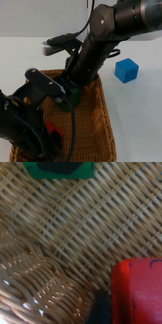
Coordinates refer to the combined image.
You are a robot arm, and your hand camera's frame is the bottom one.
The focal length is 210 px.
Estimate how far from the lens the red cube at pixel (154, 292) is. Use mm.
Maybe 103mm.
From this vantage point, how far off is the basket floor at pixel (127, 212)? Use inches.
Depth: 6in.
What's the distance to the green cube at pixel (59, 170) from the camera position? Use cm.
Estimated at 13cm.
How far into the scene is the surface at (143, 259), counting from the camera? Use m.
Looks like 0.11m.
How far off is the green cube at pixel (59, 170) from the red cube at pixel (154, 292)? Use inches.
I'd say 3in.
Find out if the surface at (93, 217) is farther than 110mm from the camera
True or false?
True
